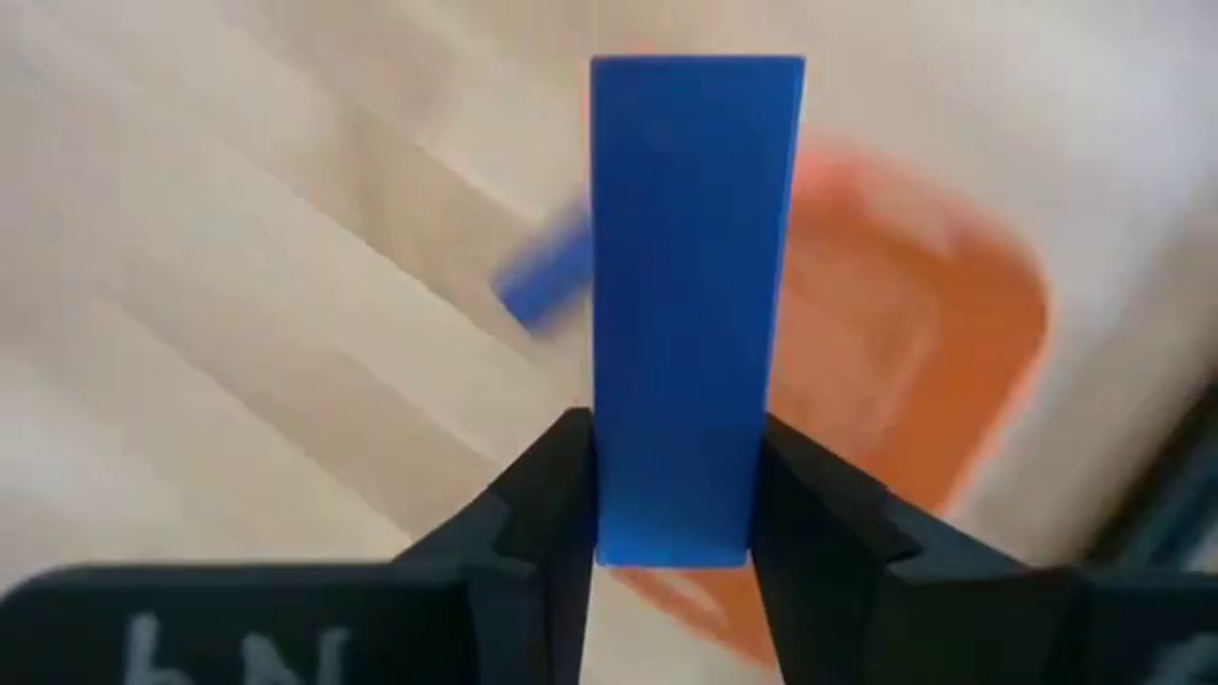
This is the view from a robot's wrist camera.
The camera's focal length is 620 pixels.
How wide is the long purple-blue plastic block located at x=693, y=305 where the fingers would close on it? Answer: Best guess: 2.4 cm.
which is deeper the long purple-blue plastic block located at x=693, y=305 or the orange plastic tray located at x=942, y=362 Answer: The orange plastic tray is the more distant one.
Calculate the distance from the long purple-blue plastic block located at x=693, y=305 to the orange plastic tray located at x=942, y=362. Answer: I get 17.4 cm.
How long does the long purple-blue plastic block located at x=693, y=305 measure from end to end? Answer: I make the long purple-blue plastic block located at x=693, y=305 about 7.2 cm.
